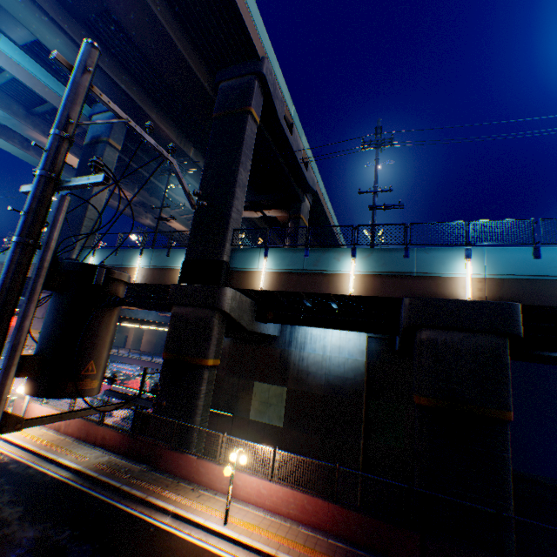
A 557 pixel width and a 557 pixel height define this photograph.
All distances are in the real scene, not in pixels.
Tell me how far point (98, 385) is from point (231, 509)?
1052 centimetres

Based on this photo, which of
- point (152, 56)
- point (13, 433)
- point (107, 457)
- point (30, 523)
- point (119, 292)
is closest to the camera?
point (119, 292)

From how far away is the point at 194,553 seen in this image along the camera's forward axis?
8.70m

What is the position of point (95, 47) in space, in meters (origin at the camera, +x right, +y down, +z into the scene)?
(-2.38, -3.01, 3.62)

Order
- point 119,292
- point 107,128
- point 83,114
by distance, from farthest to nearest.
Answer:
point 83,114 > point 107,128 > point 119,292

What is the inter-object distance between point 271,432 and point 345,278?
50.3ft

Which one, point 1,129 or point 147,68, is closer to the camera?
point 147,68

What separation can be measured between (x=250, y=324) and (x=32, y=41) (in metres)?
26.2

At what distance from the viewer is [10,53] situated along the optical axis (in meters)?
22.0

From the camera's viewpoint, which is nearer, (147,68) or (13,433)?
(13,433)

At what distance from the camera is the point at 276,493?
1105cm

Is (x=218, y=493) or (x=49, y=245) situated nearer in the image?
(x=49, y=245)

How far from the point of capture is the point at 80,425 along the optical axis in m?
15.4

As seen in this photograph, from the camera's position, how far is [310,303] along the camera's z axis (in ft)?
59.8

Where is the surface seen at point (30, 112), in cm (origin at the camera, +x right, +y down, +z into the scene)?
(-2310, -1547, 2598)

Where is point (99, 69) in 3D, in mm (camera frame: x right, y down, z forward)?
(-13135, -15372, 20453)

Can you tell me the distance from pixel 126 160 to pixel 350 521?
3735 cm

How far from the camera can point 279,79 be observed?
23.0m

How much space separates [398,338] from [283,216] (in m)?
27.4

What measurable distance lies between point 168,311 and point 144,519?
1505 centimetres

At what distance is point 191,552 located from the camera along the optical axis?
876 centimetres

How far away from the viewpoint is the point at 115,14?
54.6 ft

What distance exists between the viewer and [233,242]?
17.5m
